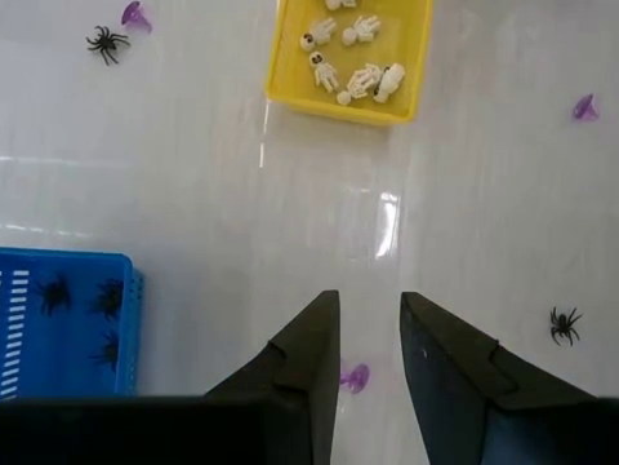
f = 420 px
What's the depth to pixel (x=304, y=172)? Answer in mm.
357mm
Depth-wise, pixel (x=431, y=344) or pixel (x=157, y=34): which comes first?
pixel (x=431, y=344)
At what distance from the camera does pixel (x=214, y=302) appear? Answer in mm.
351mm
